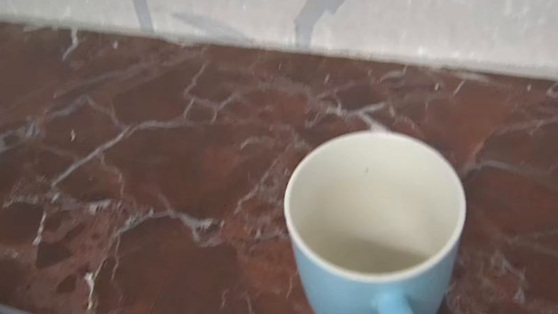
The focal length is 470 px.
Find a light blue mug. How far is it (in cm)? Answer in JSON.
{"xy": [373, 197], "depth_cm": 25.5}
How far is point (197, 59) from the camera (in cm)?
49.6
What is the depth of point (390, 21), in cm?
48.3
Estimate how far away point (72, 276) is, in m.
0.330
